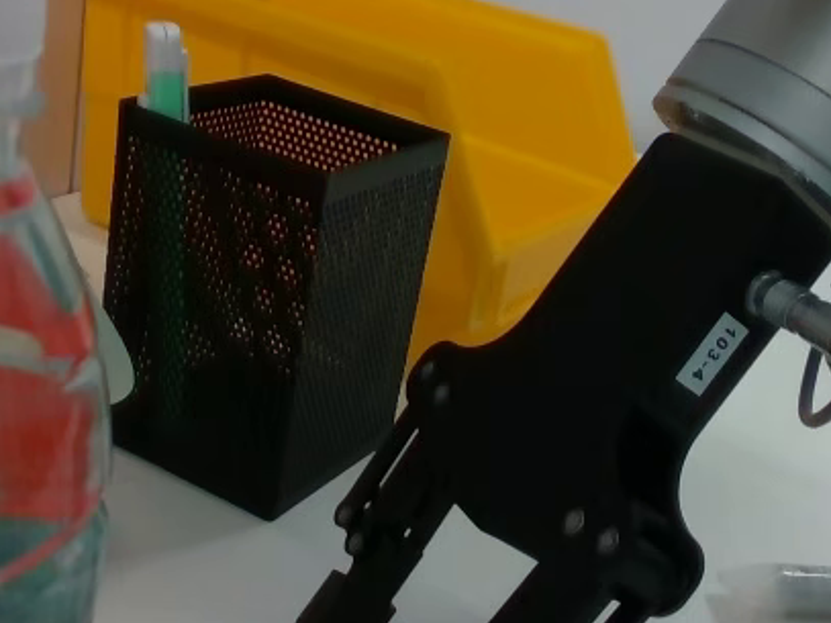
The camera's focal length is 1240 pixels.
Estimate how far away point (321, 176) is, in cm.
32.4
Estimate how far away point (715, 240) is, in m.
0.24
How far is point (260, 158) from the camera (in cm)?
33.2
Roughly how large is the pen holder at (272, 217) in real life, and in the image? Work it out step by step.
Real size ≈ 13.4 cm
Edges: (213, 493), (292, 84)
Apparent size = √((292 − 213)² + (493 − 84)²) = 417 px
